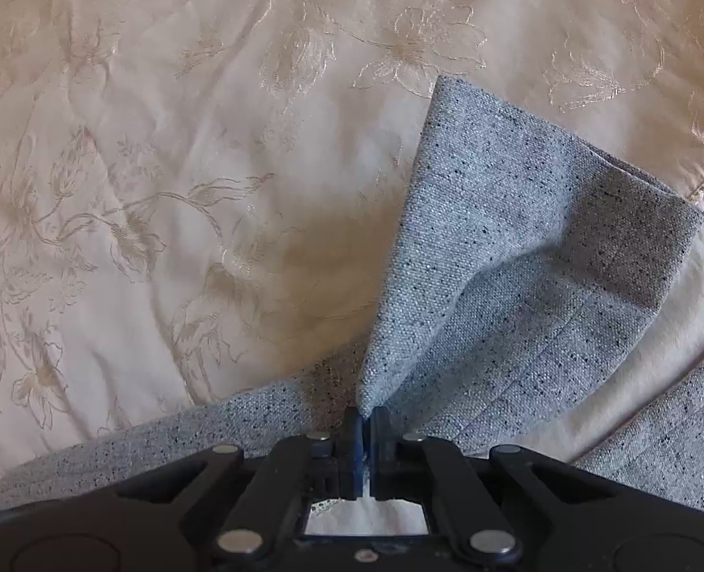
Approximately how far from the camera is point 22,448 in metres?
0.231

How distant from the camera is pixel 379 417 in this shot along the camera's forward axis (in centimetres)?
12.1

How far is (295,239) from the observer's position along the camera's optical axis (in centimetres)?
21.0

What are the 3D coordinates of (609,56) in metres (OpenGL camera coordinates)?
(0.136, 0.126, -0.176)

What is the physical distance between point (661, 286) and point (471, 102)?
0.097 m

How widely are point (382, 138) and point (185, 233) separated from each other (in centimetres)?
11.9

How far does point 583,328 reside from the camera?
0.454 ft

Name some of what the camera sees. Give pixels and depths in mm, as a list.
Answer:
- bedspread (154, 137): 250 mm
- pants (501, 280): 165 mm

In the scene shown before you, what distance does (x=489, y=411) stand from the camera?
5.76 inches

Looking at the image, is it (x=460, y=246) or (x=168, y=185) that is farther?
(x=168, y=185)

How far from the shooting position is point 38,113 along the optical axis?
0.297 m

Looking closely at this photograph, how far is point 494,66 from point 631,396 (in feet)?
0.571

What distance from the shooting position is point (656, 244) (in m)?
0.129

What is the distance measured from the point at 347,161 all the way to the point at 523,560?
193 mm

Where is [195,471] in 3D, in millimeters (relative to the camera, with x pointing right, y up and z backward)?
(-33, -38, -79)

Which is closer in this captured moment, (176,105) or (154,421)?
(154,421)

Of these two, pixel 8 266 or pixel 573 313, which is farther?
pixel 8 266

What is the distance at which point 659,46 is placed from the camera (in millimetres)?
165
